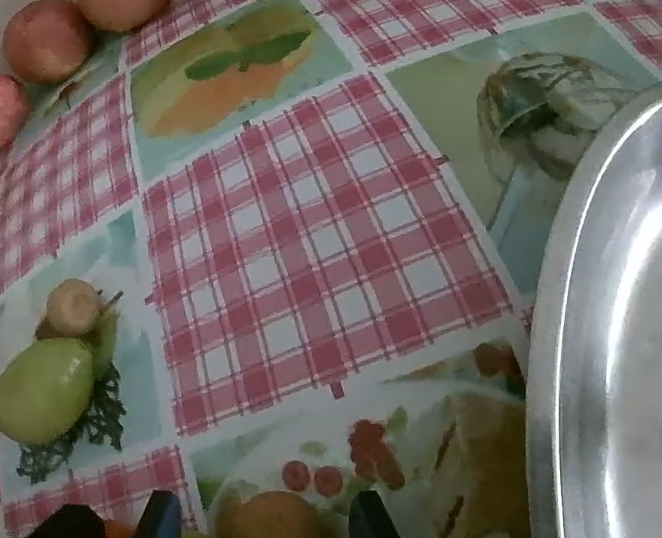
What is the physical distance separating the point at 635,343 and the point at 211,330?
14.4 centimetres

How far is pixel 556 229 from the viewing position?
10.8 cm

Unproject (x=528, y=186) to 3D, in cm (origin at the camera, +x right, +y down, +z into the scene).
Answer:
(6.8, -3.1, 15.0)

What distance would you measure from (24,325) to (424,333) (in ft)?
0.662

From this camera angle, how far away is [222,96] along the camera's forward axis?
0.219m

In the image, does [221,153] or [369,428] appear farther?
[221,153]

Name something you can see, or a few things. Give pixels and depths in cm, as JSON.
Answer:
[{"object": "silver tray", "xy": [639, 317], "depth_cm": 11.8}, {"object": "small brown fruit", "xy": [277, 530], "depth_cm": 10.9}]

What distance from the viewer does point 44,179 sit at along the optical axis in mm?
252

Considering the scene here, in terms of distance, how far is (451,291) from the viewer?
143 millimetres

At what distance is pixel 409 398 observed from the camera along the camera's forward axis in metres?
0.132

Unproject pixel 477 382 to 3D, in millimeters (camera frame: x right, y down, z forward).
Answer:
(44, 31, 128)

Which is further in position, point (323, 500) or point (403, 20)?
point (403, 20)

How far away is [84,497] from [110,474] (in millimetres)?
19

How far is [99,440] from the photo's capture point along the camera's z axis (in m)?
0.161

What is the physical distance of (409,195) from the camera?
162 mm

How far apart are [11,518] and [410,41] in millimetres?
296

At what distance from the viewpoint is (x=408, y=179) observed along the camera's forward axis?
0.542 ft

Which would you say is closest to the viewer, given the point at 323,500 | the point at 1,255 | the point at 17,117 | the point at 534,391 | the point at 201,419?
the point at 534,391
